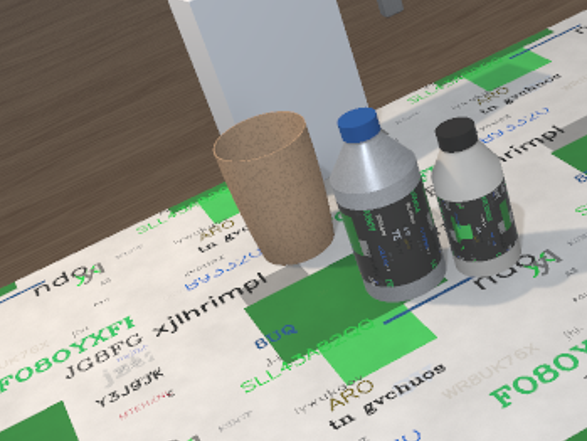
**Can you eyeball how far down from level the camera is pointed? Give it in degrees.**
29

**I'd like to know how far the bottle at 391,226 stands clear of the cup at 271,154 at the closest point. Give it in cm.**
5.5

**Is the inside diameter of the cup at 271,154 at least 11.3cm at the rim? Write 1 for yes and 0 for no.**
0

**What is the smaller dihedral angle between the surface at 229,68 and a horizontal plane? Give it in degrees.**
90

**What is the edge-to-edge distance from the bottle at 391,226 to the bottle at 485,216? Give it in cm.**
0.7

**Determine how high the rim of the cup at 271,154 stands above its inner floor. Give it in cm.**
10.6

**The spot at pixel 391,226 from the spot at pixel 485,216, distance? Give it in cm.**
7.2

